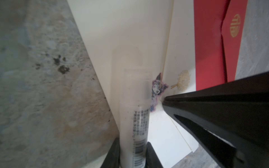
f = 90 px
**Question:** What's the camera's distance to the point at (224,89), in meters? Answer in JSON.
**Answer:** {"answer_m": 0.061}

**Question:** Could you estimate how much farther the gold emblem at (235,26) is from the camera than the white glue stick at (134,116), in meters? Answer in JSON.
**Answer:** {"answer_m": 0.059}

**Question:** From the camera, how far is the point at (186,55), in meters? Answer in JSON.
**Answer:** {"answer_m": 0.103}

**Question:** Could you tell me how far apart the white glue stick at (134,116) and the gold emblem at (235,26) really are, in meters? Answer in JSON.
**Answer:** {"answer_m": 0.179}

**Question:** I want to know how far the point at (201,109) is from the camera. (in meters) Answer in JSON.
**Answer:** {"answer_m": 0.064}

